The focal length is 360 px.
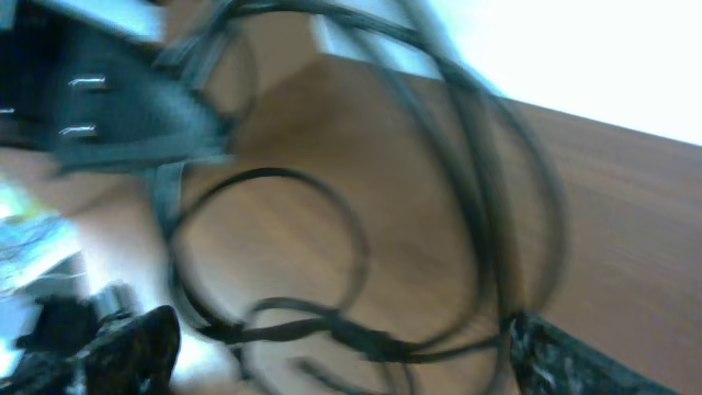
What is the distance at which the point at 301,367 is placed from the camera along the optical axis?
42.8 cm

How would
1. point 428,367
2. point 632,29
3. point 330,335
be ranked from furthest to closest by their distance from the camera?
point 632,29 → point 330,335 → point 428,367

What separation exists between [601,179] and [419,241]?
0.898 feet

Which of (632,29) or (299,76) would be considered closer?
(632,29)

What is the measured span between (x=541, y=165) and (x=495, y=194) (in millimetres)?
94

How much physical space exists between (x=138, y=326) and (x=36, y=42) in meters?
0.14

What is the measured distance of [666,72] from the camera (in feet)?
1.56

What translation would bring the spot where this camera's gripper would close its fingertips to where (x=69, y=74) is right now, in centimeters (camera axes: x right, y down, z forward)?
(-11.9, -8.7, 5.6)

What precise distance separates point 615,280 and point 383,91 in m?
0.60

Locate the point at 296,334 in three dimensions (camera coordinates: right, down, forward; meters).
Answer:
(-0.066, 0.178, 0.461)

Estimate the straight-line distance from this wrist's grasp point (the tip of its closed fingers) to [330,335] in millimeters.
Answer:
379

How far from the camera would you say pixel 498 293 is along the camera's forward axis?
42.7cm

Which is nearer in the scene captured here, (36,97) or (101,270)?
(36,97)

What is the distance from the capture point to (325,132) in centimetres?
77.8

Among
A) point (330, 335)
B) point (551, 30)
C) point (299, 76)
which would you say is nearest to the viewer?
point (330, 335)

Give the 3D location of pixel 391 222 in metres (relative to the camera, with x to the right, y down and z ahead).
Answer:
(0.067, 0.039, 0.551)

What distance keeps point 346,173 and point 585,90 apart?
41.9cm

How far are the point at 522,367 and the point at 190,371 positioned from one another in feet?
1.60

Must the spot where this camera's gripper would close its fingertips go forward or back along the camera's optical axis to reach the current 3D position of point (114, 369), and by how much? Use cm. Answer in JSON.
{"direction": "back", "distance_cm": 2.6}

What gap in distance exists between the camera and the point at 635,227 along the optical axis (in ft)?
1.44

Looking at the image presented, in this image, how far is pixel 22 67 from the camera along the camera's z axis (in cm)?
14.7

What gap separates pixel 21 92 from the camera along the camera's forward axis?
151 mm

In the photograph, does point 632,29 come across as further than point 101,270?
No

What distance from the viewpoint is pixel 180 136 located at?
0.464 feet

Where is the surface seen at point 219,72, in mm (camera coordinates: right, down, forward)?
(-325, -314, 900)

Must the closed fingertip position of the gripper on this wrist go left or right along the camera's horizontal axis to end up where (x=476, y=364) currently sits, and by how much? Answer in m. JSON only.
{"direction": "right", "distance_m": 0.138}

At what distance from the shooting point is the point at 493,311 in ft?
1.36
